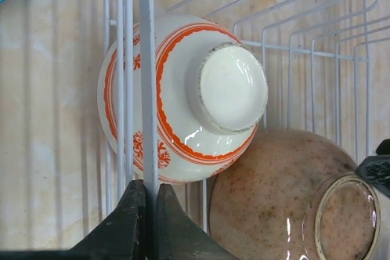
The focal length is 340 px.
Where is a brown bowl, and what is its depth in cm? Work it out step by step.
Pixel: (283, 196)
Opposite edges: (211, 193), (376, 198)
Apparent span = sqrt((376 - 211)^2 + (198 - 193)^2) = 165 px
Actual span: about 11.2 cm
Depth = focal length * actual span / apparent span = 340 * 11.2 / 165 = 23.1 cm
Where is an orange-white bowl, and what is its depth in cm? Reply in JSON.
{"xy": [182, 98], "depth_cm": 17.9}
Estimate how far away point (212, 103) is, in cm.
17.6
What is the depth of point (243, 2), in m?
0.299
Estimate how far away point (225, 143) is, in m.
0.193
